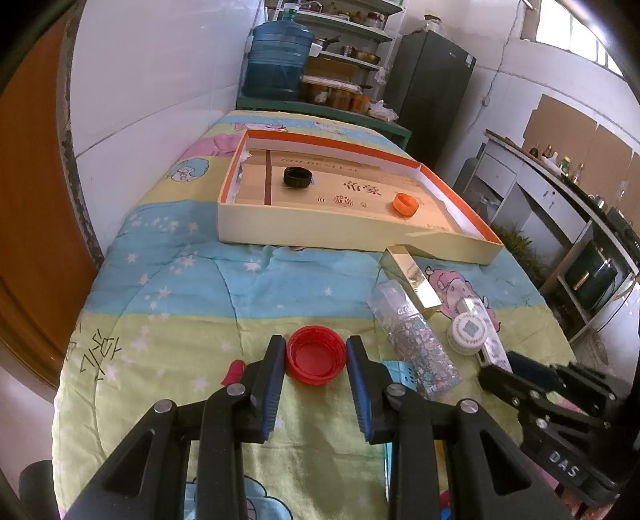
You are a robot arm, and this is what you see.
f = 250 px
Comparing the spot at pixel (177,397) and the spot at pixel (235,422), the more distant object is the spot at pixel (177,397).
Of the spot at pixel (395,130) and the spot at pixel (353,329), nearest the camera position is the spot at pixel (353,329).
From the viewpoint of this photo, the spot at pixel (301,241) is 18 centimeters away.
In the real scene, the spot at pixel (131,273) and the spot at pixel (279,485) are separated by 15 centimeters, point to point.
